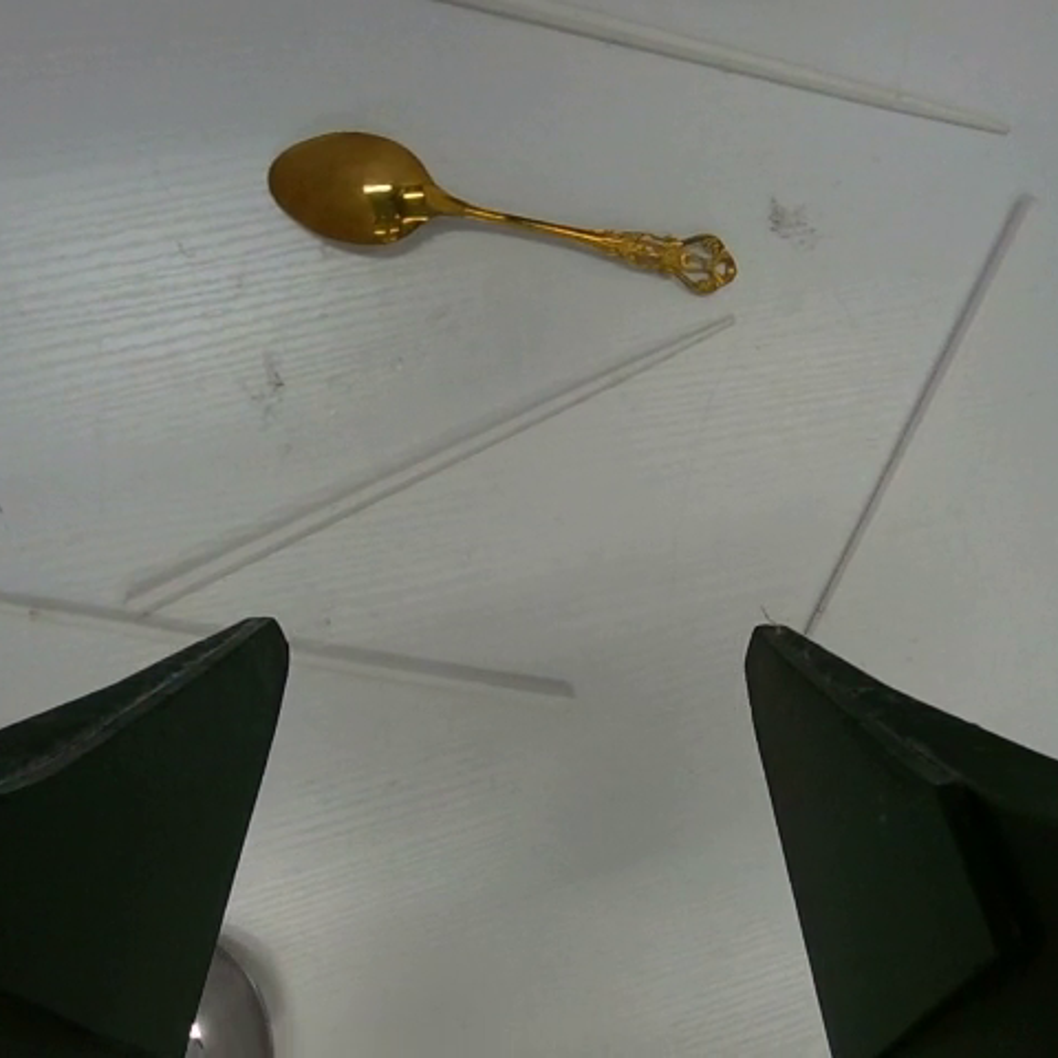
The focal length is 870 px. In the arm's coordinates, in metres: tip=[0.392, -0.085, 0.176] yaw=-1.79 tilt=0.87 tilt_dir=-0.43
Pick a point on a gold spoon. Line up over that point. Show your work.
Gold spoon: at (349, 186)
Where the gripper would land: (427, 572)
Offset right in the image ≈ -0.026 m
Offset up in the image ≈ 0.126 m
Image right, in the arm's axes = (cos(yaw), sin(yaw)) = (cos(-1.79), sin(-1.79)) = (-0.217, -0.976)
Image up, in the arm's axes = (-sin(yaw), cos(yaw)) = (0.976, -0.217)
Move = offset right × image right + offset up × image up = -0.026 × (-0.217, -0.976) + 0.126 × (0.976, -0.217) = (0.129, -0.002) m
Goal = tip + move = (0.392, -0.085) + (0.129, -0.002) = (0.521, -0.087) m
Length of the move = √(0.129² + (-0.002)²) = 0.129 m
Lined up before the move (within 0.02 m)? 0.129 ≥ 0.02, so no
